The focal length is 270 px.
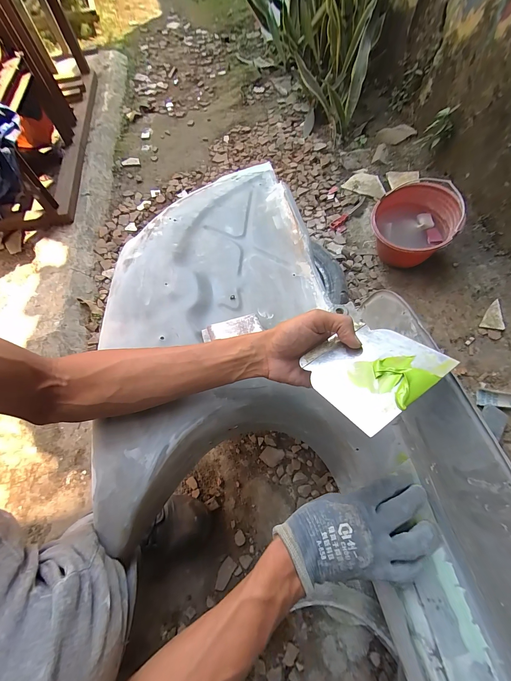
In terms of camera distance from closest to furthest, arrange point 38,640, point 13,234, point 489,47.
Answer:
point 38,640
point 489,47
point 13,234

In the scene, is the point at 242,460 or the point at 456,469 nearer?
the point at 456,469

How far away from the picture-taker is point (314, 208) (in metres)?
1.074

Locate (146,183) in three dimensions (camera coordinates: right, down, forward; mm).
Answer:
(-480, -690, 1192)

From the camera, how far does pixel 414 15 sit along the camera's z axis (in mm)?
984

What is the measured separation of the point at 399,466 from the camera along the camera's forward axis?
0.360 m

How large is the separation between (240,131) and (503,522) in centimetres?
158.8

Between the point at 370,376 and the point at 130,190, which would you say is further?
the point at 130,190

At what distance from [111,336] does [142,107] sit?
5.165ft

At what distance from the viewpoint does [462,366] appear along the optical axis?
0.754m

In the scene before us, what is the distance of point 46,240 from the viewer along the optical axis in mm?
981

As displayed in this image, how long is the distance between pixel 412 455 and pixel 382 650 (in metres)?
0.502

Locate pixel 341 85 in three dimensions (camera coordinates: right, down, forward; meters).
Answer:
(0.378, -1.119, 1.189)

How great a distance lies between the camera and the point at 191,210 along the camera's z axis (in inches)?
23.13

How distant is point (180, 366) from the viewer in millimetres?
334

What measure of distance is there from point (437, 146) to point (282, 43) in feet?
3.374

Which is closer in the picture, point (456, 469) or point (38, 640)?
point (38, 640)

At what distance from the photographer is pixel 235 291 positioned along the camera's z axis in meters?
0.486

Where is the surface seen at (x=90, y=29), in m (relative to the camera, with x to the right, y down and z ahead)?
(-1.085, -2.047, 1.782)

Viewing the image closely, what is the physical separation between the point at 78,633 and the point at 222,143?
1.536m

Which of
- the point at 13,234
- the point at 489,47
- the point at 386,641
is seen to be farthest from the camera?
the point at 13,234

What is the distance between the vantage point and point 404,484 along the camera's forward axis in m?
0.342

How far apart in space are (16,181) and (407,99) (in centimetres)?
145.3
